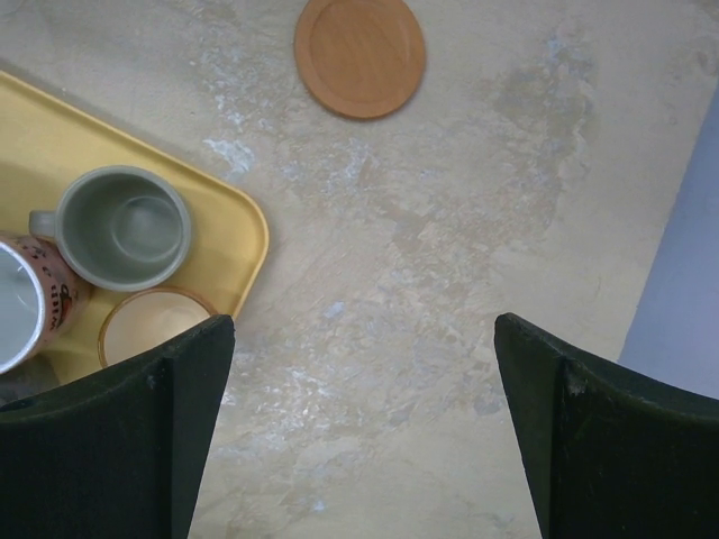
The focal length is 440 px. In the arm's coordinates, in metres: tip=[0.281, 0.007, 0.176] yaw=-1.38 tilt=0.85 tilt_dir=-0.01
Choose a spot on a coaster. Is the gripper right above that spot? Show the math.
Coaster: pixel (360, 54)
Going straight down, the gripper lands at: (313, 283)
Error right in the picture ≈ 0.032 m
Error up in the picture ≈ 0.157 m
Picture right, in the arm's axes = (cos(yaw), sin(yaw)) = (cos(-1.38), sin(-1.38)) = (0.190, -0.982)
Picture up, in the arm's axes = (-sin(yaw), cos(yaw)) = (0.982, 0.190)
Move = error right × picture right + error up × picture up = 0.032 × (0.190, -0.982) + 0.157 × (0.982, 0.190) = (0.160, -0.002) m
Target = tip + move = (0.281, 0.007) + (0.160, -0.002) = (0.441, 0.005) m
Length of the move = √(0.160² + (-0.002)²) = 0.160 m
Lined up (within 0.02 m)? 0.160 ≥ 0.02, so no
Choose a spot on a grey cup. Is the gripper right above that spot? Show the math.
Grey cup: pixel (121, 228)
Going straight down, the gripper lands at: (313, 283)
Error right in the picture ≈ -0.120 m
Error up in the picture ≈ 0.038 m
Picture right, in the arm's axes = (cos(yaw), sin(yaw)) = (cos(-1.38), sin(-1.38)) = (0.190, -0.982)
Picture up, in the arm's axes = (-sin(yaw), cos(yaw)) = (0.982, 0.190)
Move = error right × picture right + error up × picture up = -0.120 × (0.190, -0.982) + 0.038 × (0.982, 0.190) = (0.015, 0.125) m
Target = tip + move = (0.281, 0.007) + (0.015, 0.125) = (0.296, 0.132) m
Length of the move = √(0.015² + 0.125²) = 0.126 m
Lined up (within 0.02 m)? 0.126 ≥ 0.02, so no
